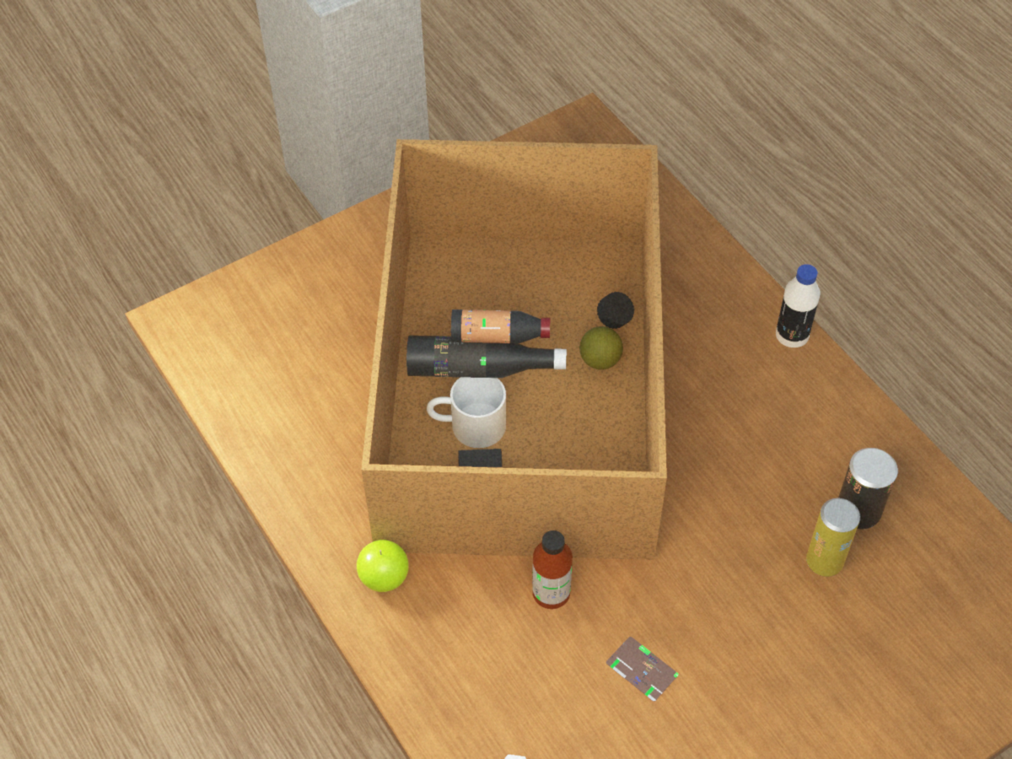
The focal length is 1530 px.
What distance separates pixel x=824, y=314 from the camera?
3.50 m

From where this photo was taken, how far away is the can located at x=869, y=484?
2.11 m

I'd like the distance from the camera to the cap located at x=615, y=309.
2.33 m

Order the card located at x=642, y=669 and pixel x=774, y=105 by distance to the camera: which is closest?
the card located at x=642, y=669

